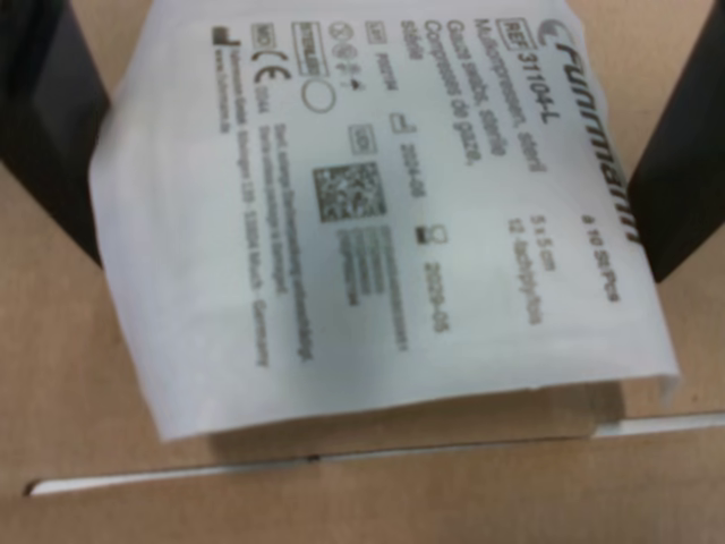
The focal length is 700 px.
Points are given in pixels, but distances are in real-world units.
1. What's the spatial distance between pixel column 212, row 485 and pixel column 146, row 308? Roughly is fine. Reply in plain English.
Straight-line distance, pixel column 212, row 485 to pixel column 146, row 308: 3 centimetres.
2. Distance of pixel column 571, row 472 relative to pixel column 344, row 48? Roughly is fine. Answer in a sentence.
The estimated distance from pixel column 571, row 472 to pixel column 344, row 48 is 7 centimetres.
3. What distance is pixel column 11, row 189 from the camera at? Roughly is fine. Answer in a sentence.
The estimated depth of pixel column 11, row 189 from the camera is 12 centimetres.
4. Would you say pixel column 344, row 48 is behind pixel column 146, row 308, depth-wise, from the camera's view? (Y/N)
Y
